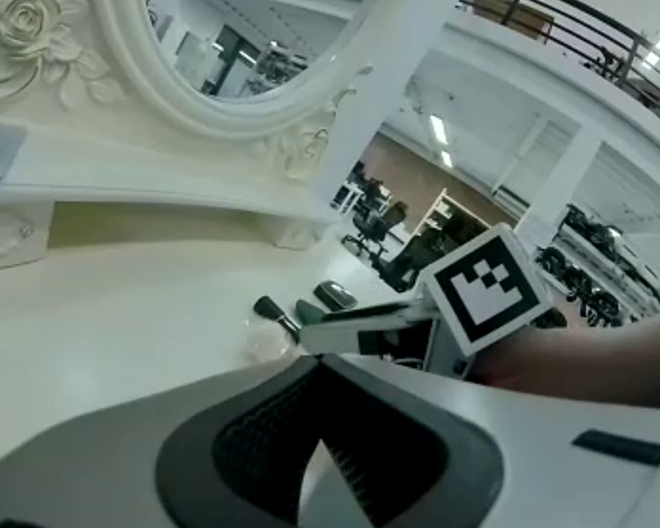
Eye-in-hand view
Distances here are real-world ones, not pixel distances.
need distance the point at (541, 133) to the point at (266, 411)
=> Roughly 367.1 cm.
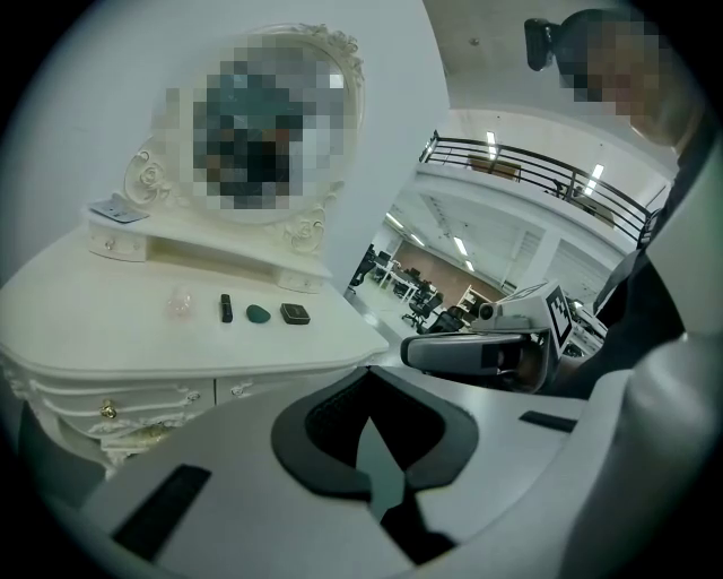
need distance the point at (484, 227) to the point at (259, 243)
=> Roughly 360.9 cm.
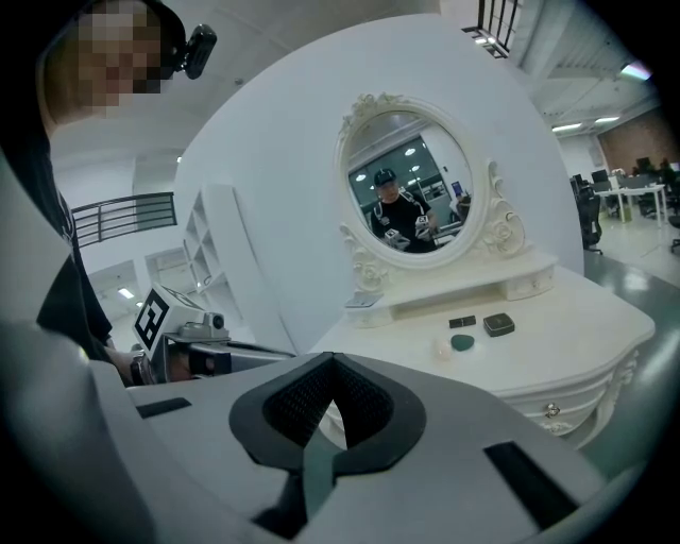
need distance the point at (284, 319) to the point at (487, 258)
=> Roughly 118.4 cm.
